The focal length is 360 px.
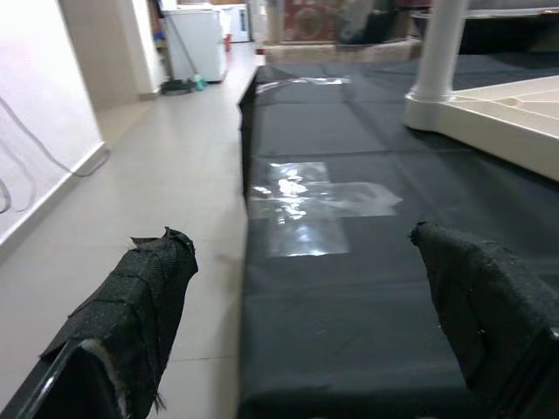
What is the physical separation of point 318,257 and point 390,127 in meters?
0.280

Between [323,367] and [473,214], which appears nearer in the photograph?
[323,367]

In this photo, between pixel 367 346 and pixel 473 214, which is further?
pixel 473 214

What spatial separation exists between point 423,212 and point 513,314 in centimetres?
22.9

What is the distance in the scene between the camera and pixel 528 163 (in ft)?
1.117

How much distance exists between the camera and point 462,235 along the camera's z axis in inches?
3.32

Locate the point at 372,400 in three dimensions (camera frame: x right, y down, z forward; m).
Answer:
(0.039, 0.081, 0.153)

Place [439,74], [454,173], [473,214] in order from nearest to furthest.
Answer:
1. [473,214]
2. [454,173]
3. [439,74]

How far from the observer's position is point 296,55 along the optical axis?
47.12 inches

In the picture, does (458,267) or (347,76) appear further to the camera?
(347,76)

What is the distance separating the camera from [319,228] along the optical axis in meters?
0.264

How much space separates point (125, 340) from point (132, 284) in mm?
11

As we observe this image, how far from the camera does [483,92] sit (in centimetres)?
45.4

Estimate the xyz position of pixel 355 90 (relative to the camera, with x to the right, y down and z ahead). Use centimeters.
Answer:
(12.7, -21.2, 61.1)

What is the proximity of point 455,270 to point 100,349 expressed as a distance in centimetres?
7.4

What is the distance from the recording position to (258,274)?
0.731 ft

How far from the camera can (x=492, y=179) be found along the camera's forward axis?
32.7 cm

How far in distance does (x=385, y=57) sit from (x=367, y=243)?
114.5 cm

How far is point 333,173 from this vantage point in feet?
1.131

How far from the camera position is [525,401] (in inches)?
2.46

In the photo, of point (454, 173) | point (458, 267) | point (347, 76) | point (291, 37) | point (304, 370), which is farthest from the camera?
point (291, 37)

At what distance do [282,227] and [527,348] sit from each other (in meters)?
0.210

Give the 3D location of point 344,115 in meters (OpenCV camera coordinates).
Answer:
(0.089, -0.137, 0.498)
